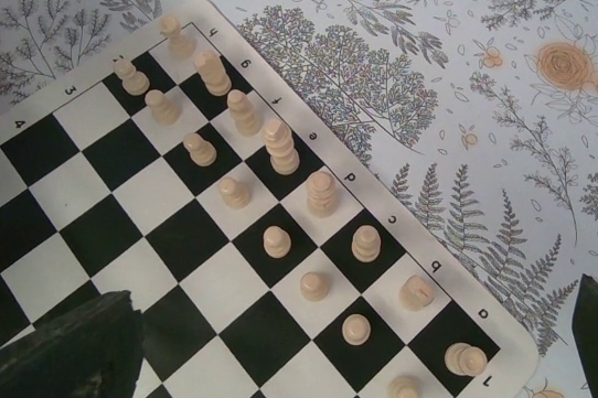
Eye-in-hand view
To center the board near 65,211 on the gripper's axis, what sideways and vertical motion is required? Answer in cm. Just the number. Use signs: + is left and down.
18.6, 8.6
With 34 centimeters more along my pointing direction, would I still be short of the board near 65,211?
no
